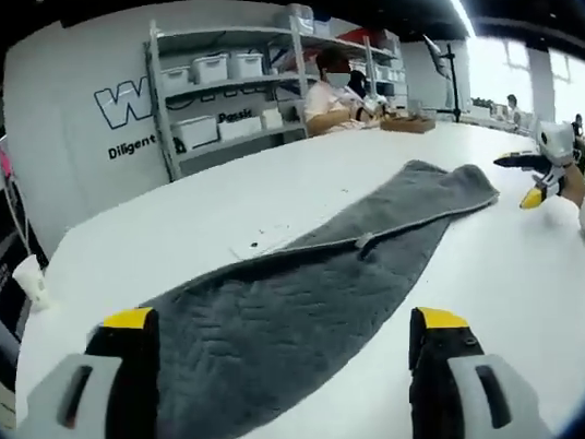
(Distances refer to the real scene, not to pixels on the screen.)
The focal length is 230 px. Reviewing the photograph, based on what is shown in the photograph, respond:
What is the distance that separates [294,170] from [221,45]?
2.415 metres

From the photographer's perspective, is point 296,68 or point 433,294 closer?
point 433,294

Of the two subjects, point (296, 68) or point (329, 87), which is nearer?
point (329, 87)

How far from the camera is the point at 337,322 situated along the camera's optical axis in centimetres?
18.6

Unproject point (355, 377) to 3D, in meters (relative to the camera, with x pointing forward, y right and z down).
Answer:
(0.145, 0.050, 0.124)

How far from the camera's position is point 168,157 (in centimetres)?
206.2

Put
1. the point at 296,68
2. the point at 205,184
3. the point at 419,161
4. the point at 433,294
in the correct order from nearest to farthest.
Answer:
the point at 433,294 < the point at 419,161 < the point at 205,184 < the point at 296,68

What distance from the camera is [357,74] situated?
205.2 centimetres

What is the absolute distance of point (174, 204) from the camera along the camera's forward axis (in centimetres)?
55.1

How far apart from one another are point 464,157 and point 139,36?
287.6cm

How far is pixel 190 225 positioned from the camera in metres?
0.423

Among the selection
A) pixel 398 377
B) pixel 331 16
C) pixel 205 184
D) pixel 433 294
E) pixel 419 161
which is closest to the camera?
pixel 398 377

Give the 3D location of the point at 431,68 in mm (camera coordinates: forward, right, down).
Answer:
(4068, 3570, -3728)

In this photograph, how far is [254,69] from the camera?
1.853 meters

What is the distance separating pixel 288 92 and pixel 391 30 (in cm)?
382.5

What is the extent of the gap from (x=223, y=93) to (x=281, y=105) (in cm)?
78.2

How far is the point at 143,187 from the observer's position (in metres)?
2.039

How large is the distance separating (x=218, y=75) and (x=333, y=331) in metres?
2.101

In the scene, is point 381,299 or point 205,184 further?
point 205,184

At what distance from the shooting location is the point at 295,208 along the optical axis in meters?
0.427

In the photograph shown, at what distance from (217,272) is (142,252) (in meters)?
0.226

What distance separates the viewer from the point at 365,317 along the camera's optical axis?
0.187 metres

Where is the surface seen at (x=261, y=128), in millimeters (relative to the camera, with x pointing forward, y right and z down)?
(2430, -344, -1020)
